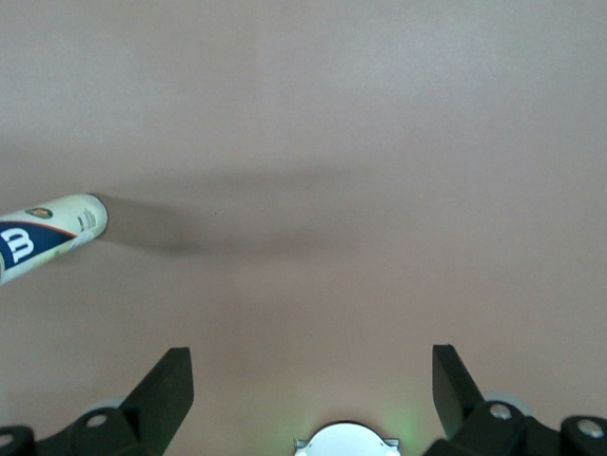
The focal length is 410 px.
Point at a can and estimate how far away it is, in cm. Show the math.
Location: (38, 233)
Endpoints: (33, 207), (57, 255)
Size in pixels = √((57 − 33)² + (255 − 207)²) = 54 px
Actual size ≈ 6.8 cm
Depth = focal length × actual size ÷ size in pixels = 410 × 6.8 ÷ 54 = 51.6 cm
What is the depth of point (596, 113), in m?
0.574
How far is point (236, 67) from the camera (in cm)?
57.9
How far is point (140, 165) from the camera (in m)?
0.618
